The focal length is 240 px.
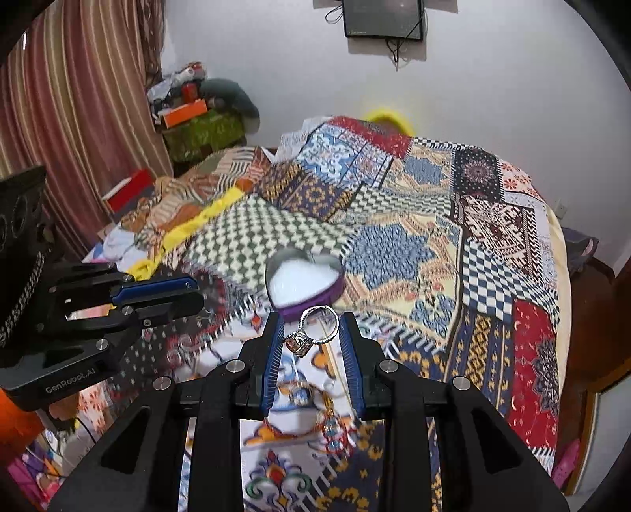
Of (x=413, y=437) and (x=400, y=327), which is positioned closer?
(x=413, y=437)

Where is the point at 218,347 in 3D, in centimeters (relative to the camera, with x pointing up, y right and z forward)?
(-10.0, -10.2, 25.3)

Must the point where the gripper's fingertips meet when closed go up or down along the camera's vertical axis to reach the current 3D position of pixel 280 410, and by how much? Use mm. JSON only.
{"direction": "down", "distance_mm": 90}

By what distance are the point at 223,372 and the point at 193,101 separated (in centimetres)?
161.2

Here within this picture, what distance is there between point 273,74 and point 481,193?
1.406 metres

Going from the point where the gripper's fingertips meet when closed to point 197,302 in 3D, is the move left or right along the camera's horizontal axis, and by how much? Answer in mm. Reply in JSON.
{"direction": "left", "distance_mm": 67}

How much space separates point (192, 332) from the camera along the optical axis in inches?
10.95

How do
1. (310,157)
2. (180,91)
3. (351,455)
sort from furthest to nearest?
1. (180,91)
2. (310,157)
3. (351,455)

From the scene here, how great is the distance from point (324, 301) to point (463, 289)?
183 millimetres

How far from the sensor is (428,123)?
1046 millimetres

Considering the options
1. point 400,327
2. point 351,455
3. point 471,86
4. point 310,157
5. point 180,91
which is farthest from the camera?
point 180,91

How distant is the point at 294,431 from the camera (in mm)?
160

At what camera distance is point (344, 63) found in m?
0.998

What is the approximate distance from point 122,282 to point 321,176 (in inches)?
18.68

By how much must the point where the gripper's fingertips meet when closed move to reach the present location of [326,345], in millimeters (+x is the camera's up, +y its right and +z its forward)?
(-46, 18, 96)

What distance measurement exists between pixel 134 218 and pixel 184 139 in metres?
0.858

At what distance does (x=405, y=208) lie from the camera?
16.95 inches

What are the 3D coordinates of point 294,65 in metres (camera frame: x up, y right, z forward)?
(1.170, -0.077, 1.114)

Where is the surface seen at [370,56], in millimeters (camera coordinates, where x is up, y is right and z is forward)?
(1069, 332, 904)

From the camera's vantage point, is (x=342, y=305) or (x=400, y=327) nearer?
(x=400, y=327)

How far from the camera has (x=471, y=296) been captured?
0.852 ft

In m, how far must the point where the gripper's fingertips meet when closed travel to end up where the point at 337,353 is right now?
0.106

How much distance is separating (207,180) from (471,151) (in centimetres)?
101.9

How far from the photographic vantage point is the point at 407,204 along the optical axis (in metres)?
0.450

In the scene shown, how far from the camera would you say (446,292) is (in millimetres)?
254

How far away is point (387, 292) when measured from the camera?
277 mm

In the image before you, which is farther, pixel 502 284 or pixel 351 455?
pixel 502 284
